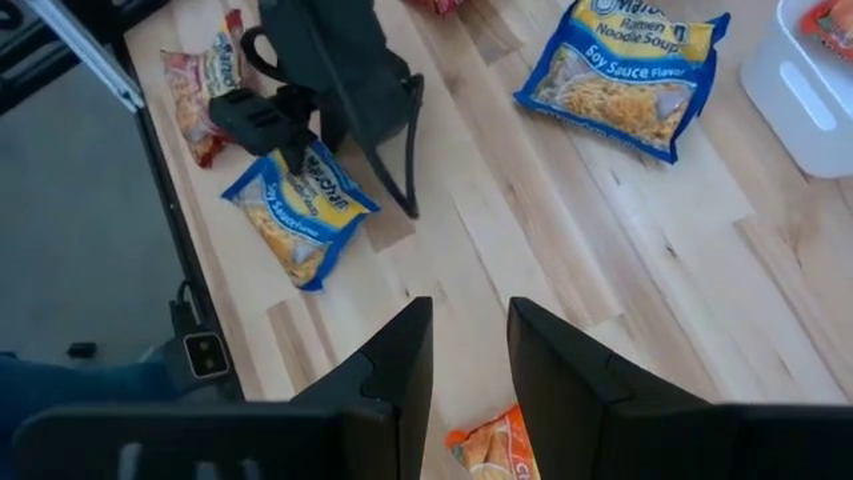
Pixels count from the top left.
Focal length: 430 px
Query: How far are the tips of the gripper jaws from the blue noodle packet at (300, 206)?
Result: 12.9 inches.
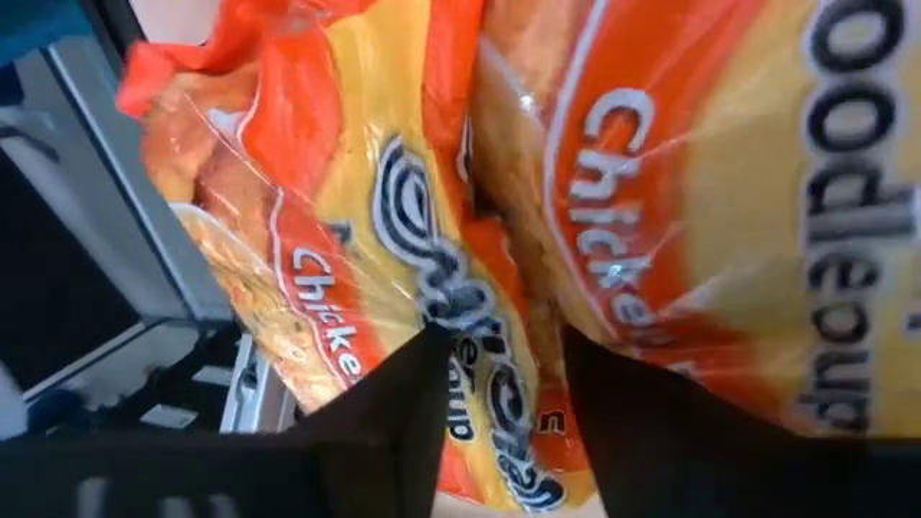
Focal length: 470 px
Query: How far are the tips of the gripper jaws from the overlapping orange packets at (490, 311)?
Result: 1.0 inches.
